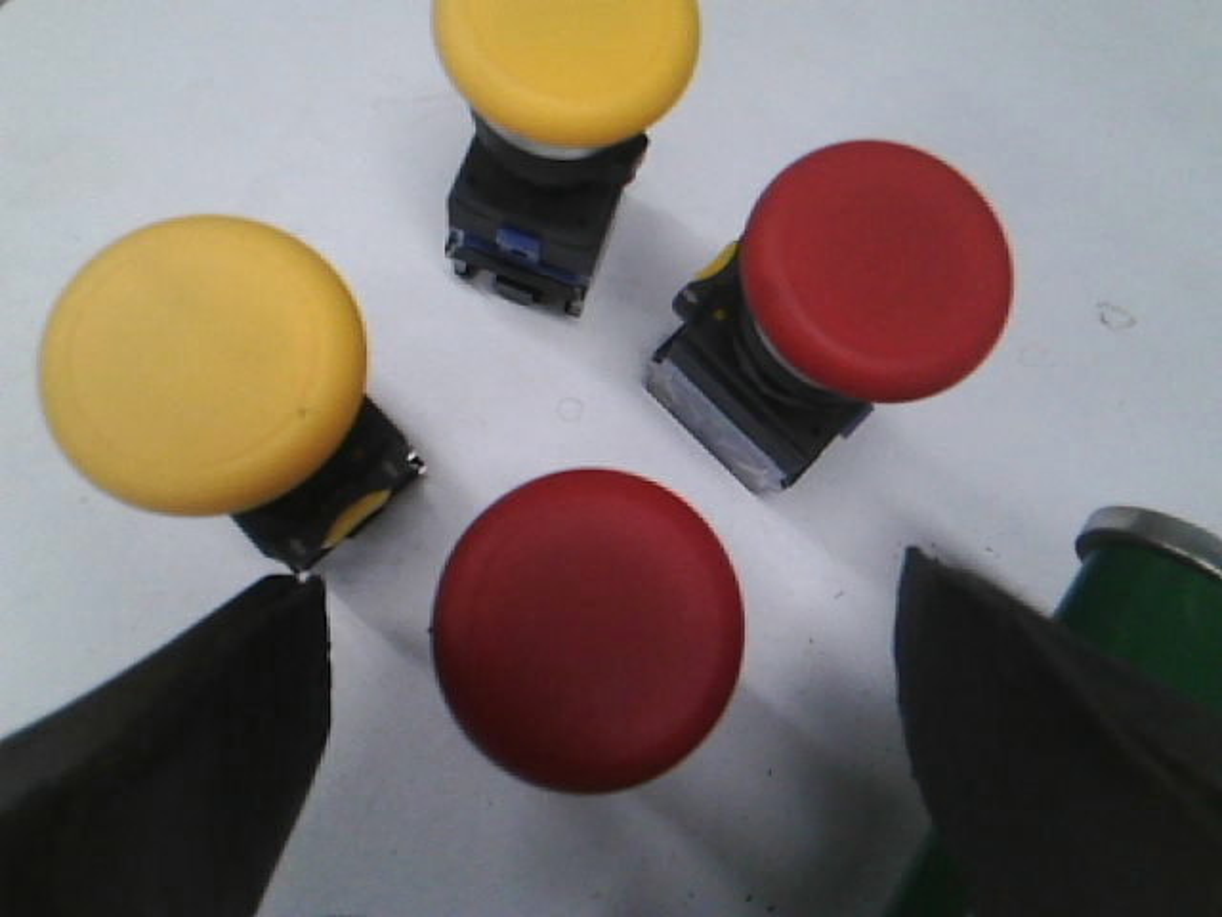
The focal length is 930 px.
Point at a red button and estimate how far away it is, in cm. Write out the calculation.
Pixel: (587, 616)
Opposite edges: (589, 470), (589, 791)
Size in pixels = 791 - 470 = 321 px
Physical size ~ 3.8 cm
Depth = focal length * physical size / size in pixels = 930 * 3.8 / 321 = 11.0 cm
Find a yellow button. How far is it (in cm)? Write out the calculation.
Pixel: (201, 371)
Opposite edges: (203, 216), (203, 512)
Size in pixels = 512 - 216 = 296 px
Physical size ~ 3.8 cm
Depth = focal length * physical size / size in pixels = 930 * 3.8 / 296 = 11.9 cm
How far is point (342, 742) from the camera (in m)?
0.177
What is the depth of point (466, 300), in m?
0.201
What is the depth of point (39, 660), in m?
0.173
